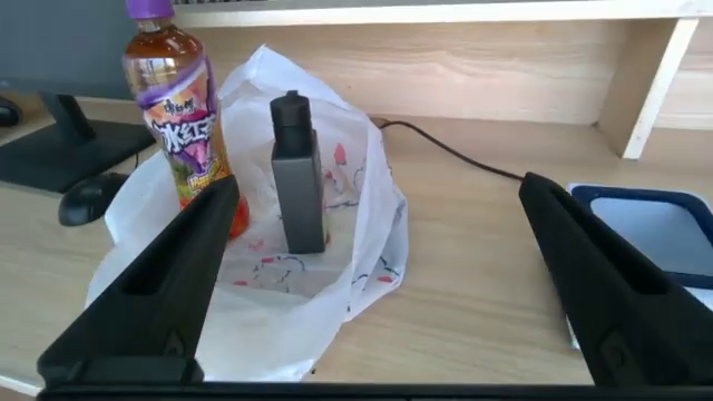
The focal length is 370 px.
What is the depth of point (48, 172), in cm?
47.9
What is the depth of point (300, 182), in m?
0.270
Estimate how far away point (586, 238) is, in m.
0.093
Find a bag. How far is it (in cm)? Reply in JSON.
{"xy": [287, 295], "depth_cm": 28.5}
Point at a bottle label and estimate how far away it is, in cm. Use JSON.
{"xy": [179, 105], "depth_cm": 25.6}
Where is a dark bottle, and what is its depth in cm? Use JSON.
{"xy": [295, 149], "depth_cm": 26.2}
